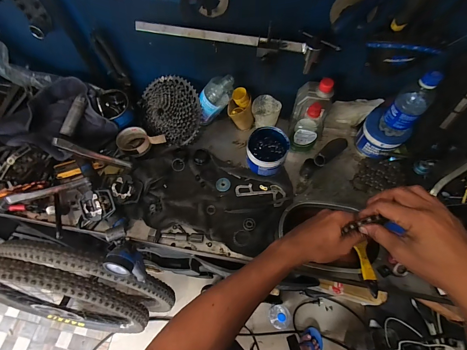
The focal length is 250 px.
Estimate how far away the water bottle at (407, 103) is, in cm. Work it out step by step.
Endpoints: (438, 71), (386, 135)
True size ~ 17.8 cm
Size in pixels = sqrt((438 - 386)**2 + (135 - 71)**2) = 82 px
Depth = focal length * true size / size in pixels = 250 * 17.8 / 82 = 54.3 cm
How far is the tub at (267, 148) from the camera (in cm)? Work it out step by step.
Endpoints: (267, 126), (267, 175)
True size ~ 12.7 cm
Size in pixels = 175 - 126 = 49 px
Depth = focal length * true size / size in pixels = 250 * 12.7 / 49 = 64.8 cm
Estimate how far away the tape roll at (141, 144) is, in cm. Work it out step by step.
Endpoints: (122, 130), (163, 143)
True size ~ 12.0 cm
Size in pixels = sqrt((163 - 122)**2 + (143 - 130)**2) = 43 px
Depth = focal length * true size / size in pixels = 250 * 12.0 / 43 = 69.8 cm
